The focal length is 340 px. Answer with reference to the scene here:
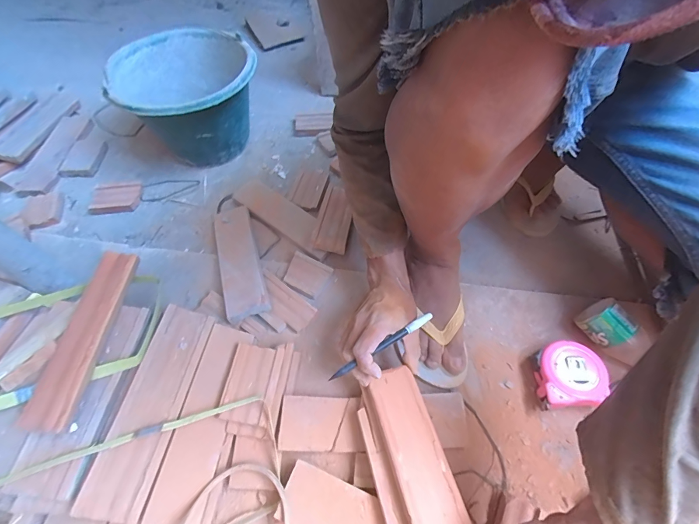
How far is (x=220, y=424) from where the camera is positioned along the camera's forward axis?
432 millimetres

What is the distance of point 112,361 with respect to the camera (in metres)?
0.42

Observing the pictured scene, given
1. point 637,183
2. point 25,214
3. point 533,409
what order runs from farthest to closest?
point 25,214 → point 533,409 → point 637,183

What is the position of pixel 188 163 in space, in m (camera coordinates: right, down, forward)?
(-0.330, -0.202, 0.709)

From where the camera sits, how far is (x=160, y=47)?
2.292 feet

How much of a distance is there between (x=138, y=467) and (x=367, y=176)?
16.70 inches

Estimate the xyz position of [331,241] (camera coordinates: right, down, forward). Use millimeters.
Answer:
(-31, -35, 582)

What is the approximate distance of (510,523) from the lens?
39.1cm

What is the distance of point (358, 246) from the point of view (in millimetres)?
615

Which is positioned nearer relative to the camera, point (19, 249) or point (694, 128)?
point (694, 128)

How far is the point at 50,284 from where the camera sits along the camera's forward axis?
47.7cm

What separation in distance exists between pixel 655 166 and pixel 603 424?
0.29 metres

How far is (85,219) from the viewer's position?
25.86 inches

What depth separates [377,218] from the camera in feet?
1.47

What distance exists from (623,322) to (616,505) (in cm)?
29.5

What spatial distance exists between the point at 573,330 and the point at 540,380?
0.374 feet

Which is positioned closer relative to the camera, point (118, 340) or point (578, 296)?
point (118, 340)

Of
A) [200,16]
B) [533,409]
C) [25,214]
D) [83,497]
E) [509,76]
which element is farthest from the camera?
[200,16]

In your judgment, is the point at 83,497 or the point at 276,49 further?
the point at 276,49

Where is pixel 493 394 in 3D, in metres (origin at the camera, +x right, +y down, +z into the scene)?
(0.203, 0.187, 0.486)

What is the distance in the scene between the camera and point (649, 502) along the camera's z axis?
0.25 metres

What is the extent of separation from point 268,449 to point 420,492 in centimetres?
18.7

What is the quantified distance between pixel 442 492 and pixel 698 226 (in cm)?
39.2
